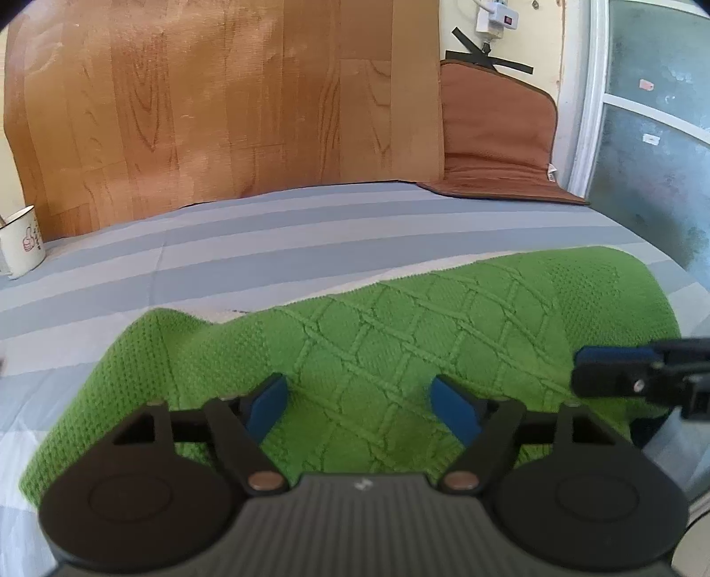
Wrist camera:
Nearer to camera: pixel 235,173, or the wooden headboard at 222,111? the wooden headboard at 222,111
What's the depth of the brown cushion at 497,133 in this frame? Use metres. about 0.549 m
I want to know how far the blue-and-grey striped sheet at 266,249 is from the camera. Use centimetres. about 31.2 cm
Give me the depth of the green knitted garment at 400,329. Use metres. about 0.171 m
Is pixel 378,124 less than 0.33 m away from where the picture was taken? no
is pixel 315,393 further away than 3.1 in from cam yes
